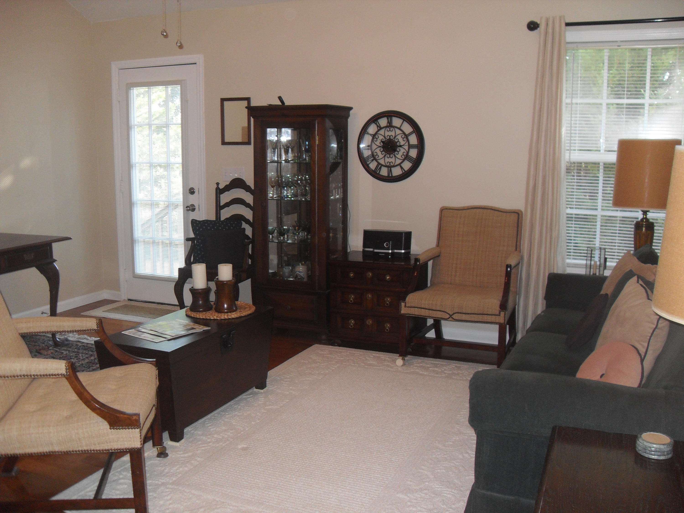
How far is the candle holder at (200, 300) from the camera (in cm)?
369.7
